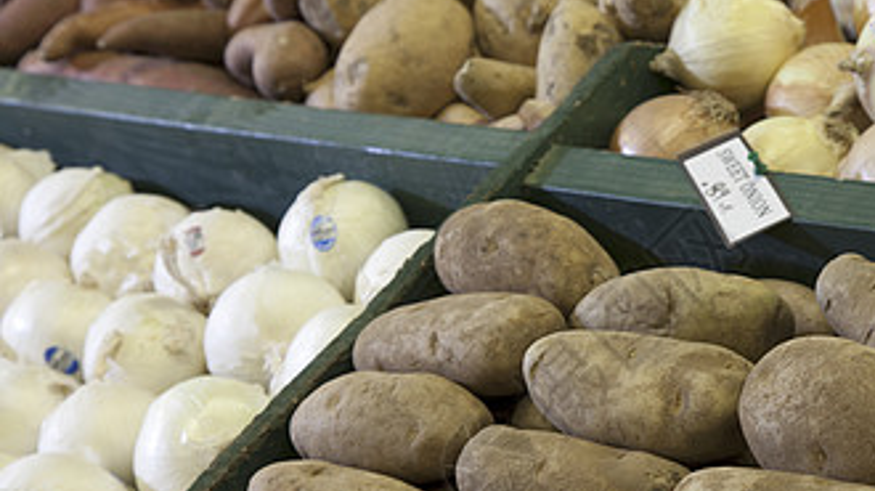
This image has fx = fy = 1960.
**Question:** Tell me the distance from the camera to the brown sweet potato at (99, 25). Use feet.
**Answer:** 5 ft

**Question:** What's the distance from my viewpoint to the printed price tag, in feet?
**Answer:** 3 ft

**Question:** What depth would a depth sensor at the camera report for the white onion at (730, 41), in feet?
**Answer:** 4 ft

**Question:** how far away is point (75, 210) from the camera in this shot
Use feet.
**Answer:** 4 ft

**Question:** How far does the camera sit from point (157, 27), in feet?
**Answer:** 5 ft

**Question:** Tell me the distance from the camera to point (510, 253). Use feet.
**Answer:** 3 ft

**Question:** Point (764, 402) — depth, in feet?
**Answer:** 3 ft

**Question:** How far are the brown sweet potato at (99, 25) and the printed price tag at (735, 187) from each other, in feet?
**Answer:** 2 ft

